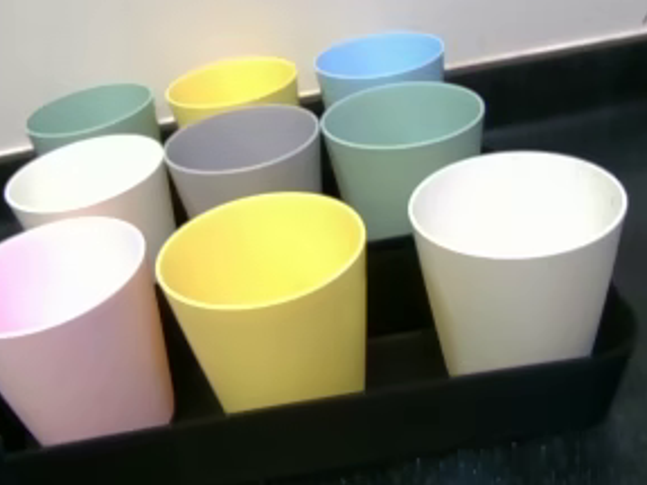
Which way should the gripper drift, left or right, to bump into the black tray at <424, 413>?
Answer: right
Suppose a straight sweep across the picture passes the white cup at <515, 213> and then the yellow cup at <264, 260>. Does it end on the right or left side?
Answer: left
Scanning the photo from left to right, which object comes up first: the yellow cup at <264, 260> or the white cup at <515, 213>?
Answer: the yellow cup
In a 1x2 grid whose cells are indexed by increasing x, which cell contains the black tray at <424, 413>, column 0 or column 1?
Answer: column 1
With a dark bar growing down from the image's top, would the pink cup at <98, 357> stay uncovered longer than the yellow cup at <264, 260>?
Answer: yes
